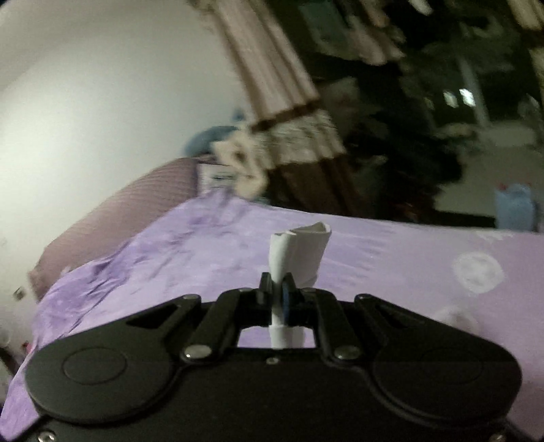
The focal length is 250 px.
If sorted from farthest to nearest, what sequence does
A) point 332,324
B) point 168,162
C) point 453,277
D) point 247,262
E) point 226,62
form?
point 168,162, point 226,62, point 247,262, point 453,277, point 332,324

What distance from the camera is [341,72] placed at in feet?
5.381

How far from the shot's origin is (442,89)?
169.6cm

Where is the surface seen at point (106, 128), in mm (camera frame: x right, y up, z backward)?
(-1343, 764, -1653)

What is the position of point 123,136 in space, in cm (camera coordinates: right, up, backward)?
(-121.2, 69.8, -173.9)

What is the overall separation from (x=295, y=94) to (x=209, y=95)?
3.520 ft

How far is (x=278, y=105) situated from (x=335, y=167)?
1.627 ft

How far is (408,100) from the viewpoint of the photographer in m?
1.762

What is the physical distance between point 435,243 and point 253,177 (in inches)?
57.50

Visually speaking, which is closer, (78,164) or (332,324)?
(332,324)

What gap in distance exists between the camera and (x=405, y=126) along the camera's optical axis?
1.770 metres

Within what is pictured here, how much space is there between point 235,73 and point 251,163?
0.658 m

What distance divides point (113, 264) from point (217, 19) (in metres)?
1.769

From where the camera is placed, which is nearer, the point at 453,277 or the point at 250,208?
the point at 453,277

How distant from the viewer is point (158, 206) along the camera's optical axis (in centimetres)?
166.7

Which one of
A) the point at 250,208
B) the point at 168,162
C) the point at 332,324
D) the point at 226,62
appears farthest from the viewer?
the point at 168,162

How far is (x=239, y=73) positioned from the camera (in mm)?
1505

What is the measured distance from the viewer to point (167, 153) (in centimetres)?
192.1

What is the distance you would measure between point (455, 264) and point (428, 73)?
224.0 cm

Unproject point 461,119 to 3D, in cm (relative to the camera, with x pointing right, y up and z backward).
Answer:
(179.4, 96.5, -173.5)

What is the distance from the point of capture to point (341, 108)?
53.91 inches

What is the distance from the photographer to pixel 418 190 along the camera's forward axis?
1.518 m

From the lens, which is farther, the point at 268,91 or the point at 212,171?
the point at 212,171
